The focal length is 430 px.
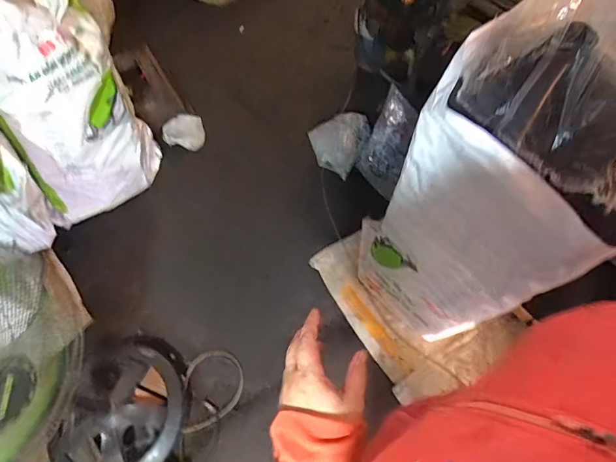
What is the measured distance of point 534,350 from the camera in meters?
0.303

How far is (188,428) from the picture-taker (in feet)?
4.212

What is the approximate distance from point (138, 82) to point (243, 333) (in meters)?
1.127

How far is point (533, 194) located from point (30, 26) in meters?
1.232

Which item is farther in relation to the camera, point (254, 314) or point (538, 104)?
point (254, 314)

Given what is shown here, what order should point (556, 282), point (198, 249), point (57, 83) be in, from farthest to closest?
point (198, 249) > point (57, 83) > point (556, 282)

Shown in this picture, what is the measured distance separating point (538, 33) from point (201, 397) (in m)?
1.235

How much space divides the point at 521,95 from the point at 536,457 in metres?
0.484

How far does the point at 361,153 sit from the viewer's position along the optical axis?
152.9cm

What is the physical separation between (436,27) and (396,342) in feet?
3.095

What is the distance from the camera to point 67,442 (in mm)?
1187

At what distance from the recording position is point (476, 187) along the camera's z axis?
1.989ft

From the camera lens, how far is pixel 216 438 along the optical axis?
1.223 metres

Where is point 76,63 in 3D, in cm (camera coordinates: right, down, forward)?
(-65.5, -47.4, 121.4)

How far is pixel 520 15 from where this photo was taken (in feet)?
2.066

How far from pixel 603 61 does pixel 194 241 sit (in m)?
1.572

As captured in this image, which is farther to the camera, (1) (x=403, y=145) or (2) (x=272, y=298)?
(2) (x=272, y=298)

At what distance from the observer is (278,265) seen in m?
1.900

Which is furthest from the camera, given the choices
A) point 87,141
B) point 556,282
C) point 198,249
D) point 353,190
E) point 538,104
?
point 198,249

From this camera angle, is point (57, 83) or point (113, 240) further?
point (113, 240)

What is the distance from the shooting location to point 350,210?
166.3cm

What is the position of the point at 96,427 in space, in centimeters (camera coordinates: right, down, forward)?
(-58.1, 54.1, 117.9)

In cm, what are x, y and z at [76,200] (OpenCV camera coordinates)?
(-81.3, -10.9, 150.6)
